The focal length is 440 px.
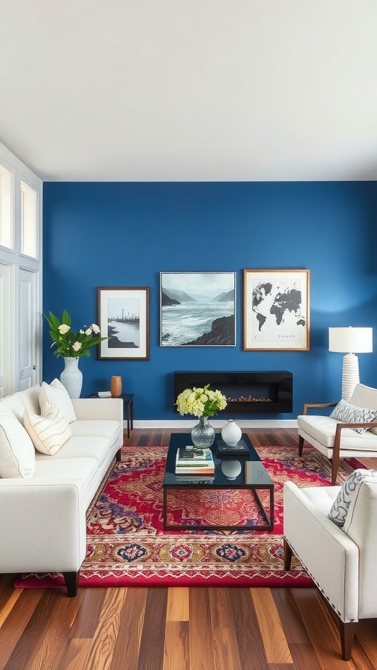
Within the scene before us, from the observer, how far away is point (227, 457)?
3439mm

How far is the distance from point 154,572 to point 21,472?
0.95m

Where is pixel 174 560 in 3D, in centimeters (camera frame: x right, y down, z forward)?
(-8, 133, 260)

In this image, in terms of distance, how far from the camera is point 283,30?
265cm

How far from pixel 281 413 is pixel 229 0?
442cm

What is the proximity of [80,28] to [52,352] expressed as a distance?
393 cm

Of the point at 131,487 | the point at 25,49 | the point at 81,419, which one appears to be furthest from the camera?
the point at 81,419

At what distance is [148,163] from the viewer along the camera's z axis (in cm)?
498

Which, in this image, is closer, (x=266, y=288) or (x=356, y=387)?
(x=356, y=387)

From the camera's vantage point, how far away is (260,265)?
575 cm

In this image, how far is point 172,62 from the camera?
9.77ft

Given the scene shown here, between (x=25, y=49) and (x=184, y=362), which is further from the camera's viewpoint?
(x=184, y=362)

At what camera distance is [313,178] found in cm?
557

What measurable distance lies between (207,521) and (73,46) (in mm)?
3253

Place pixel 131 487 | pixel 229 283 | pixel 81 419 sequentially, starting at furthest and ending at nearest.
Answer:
1. pixel 229 283
2. pixel 81 419
3. pixel 131 487

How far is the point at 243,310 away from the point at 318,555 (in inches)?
156

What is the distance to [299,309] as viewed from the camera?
18.8ft

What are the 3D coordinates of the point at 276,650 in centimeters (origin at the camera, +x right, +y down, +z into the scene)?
(38, 135, 189)

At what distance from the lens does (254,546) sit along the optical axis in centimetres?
275

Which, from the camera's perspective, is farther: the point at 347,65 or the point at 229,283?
the point at 229,283

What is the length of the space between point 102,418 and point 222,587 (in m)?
2.38

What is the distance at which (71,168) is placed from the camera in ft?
16.9

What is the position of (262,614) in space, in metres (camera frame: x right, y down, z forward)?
(0.36, 1.35, 2.13)
